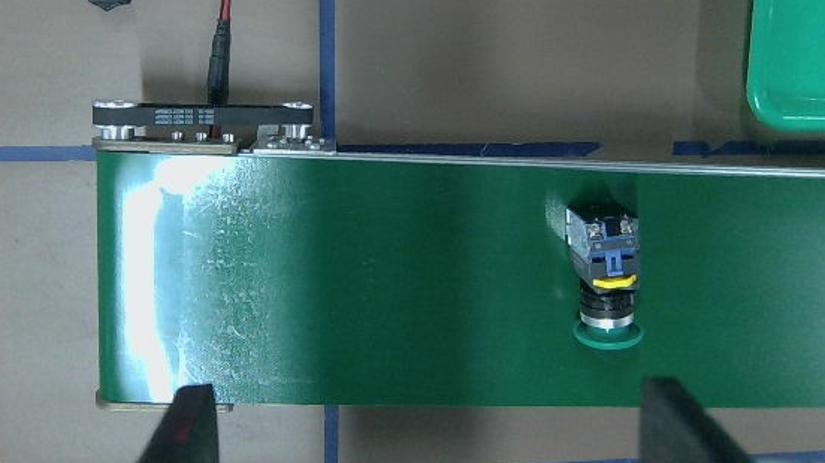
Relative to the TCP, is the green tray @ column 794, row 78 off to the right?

Yes

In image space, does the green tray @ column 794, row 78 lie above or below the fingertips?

Above

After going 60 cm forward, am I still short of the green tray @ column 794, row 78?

No

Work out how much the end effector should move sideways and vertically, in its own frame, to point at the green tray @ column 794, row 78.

Right by 27.6 cm, then up by 6.9 cm

